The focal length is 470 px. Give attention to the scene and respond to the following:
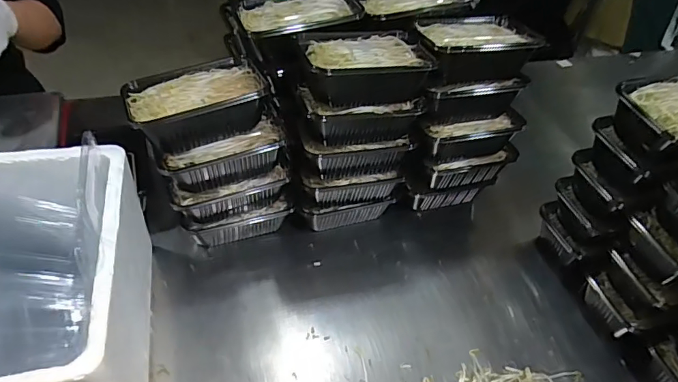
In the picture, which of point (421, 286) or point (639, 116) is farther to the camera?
point (421, 286)

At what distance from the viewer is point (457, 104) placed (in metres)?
0.71

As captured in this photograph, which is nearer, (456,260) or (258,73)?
(258,73)

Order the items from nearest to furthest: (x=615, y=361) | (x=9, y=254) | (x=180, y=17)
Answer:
(x=9, y=254) → (x=615, y=361) → (x=180, y=17)

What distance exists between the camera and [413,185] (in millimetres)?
810

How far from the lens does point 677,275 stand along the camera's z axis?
1.995ft

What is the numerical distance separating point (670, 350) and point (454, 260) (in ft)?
1.03

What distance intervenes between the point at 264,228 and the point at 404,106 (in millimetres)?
295

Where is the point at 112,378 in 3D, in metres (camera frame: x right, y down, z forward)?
(-0.210, 0.174, 0.441)

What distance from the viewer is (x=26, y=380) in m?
0.39

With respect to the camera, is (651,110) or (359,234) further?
(359,234)

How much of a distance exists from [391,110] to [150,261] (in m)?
0.41

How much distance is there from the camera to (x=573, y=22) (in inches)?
67.65

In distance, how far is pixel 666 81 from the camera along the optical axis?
649 millimetres

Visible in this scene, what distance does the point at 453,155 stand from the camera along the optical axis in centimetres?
76.2

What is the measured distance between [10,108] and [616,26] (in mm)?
1706

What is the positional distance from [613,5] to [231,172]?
58.75 inches

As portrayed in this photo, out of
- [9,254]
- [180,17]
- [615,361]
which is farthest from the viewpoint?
[180,17]

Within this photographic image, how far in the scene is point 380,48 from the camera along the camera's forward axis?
0.64m

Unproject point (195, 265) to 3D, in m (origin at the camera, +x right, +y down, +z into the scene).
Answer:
(-0.224, 0.116, 0.738)

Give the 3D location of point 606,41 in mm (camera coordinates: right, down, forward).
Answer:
(910, -510, 1613)

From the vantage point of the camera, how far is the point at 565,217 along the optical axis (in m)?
0.77

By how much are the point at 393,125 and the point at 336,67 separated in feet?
0.41
